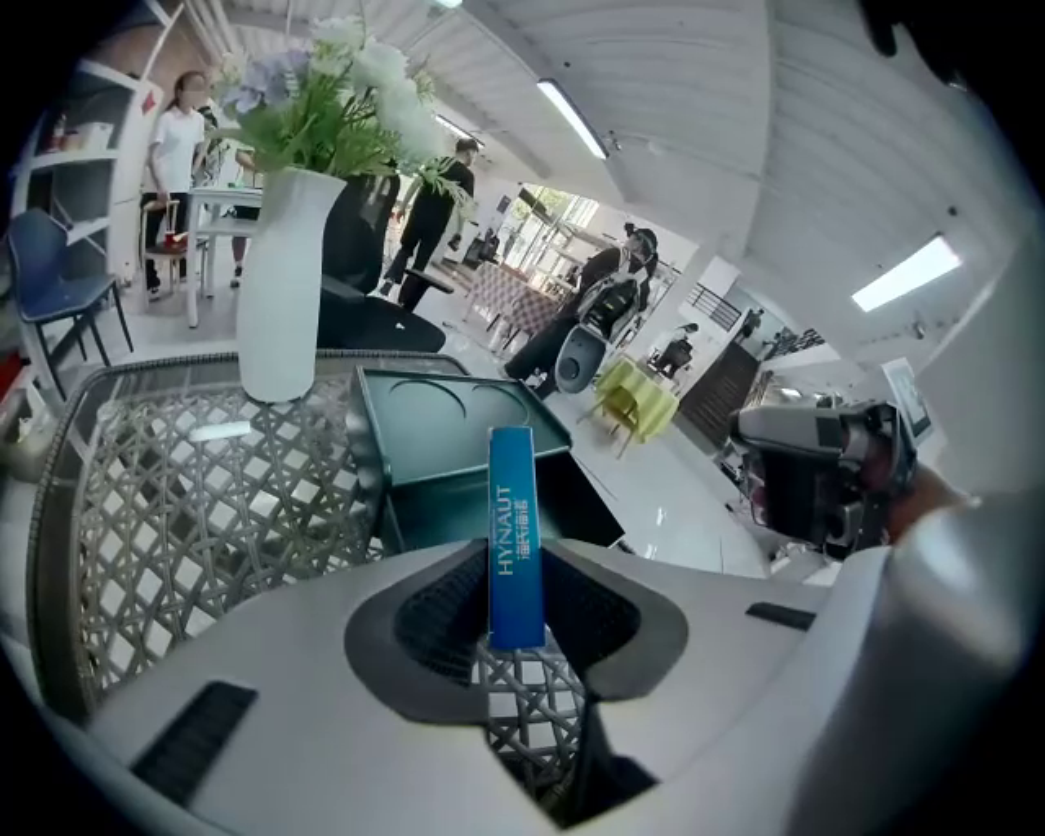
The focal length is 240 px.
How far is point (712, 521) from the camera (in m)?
2.137
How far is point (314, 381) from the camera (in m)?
0.276
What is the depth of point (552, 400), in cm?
234.8
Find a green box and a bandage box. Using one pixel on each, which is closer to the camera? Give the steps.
Green box: at (451, 440), depth: about 23.2 cm
Bandage box: at (513, 529), depth: about 9.4 cm
Comparison: 9.4 < 23.2
Closer: bandage box
